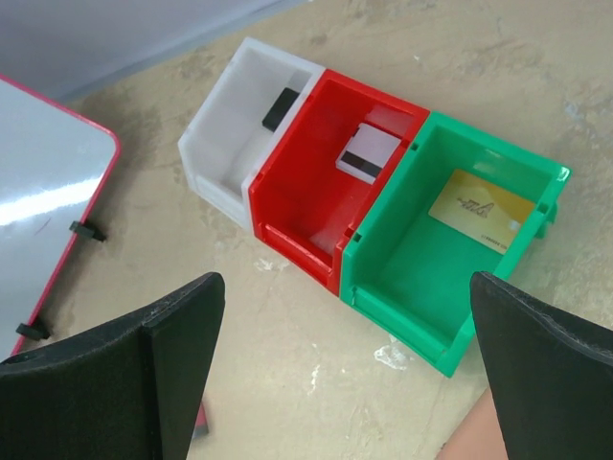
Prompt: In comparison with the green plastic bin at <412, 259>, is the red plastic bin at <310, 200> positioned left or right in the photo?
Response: left

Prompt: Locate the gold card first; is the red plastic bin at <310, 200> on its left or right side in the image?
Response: left

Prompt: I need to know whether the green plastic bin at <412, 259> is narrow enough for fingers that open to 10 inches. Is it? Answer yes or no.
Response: yes

